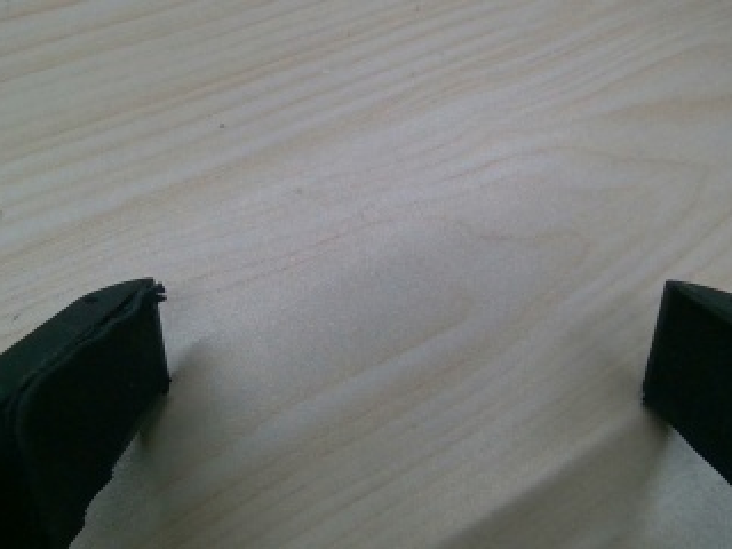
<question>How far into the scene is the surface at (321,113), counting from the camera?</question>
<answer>That's 12.8 centimetres.</answer>
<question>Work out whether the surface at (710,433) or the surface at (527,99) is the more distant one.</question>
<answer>Farther: the surface at (527,99)</answer>
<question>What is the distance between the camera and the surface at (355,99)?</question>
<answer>13.0 centimetres, roughly.</answer>
